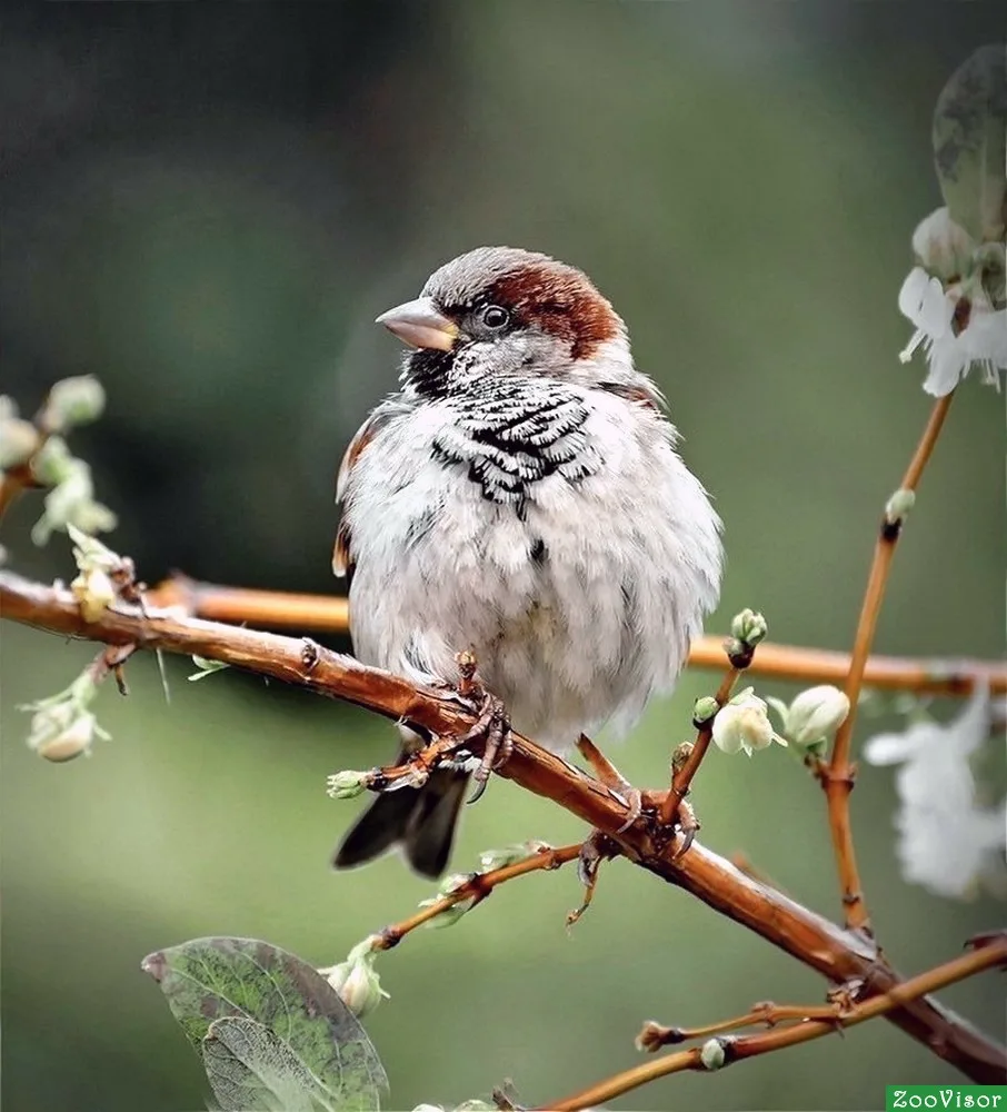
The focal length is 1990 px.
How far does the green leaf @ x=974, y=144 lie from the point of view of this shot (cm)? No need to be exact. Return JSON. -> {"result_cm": 35}
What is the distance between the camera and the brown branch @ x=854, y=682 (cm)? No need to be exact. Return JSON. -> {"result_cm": 32}
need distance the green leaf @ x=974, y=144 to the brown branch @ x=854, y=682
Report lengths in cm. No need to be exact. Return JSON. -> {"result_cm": 10}
